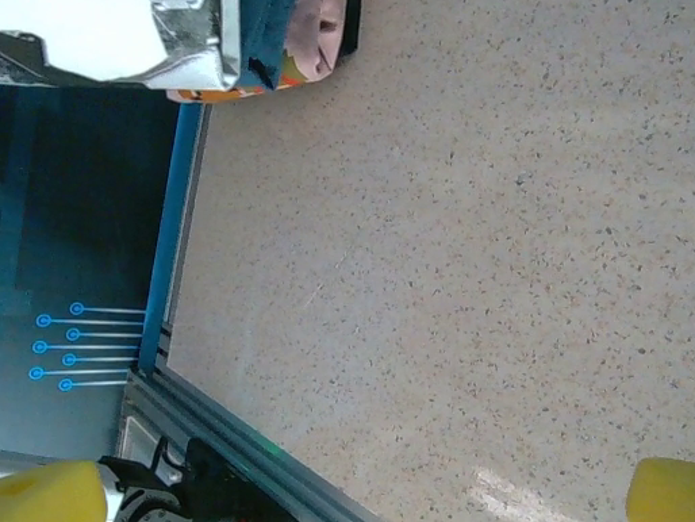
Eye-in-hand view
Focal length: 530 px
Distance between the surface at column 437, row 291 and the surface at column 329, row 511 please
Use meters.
Straight line: 0.227 meters.
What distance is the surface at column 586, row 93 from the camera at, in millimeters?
344 millimeters or so.
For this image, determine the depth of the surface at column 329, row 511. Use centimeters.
It's roughly 46.5 centimeters from the lens.
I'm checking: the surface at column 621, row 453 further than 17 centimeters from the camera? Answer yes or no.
yes
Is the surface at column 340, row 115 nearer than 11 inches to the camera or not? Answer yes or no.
no
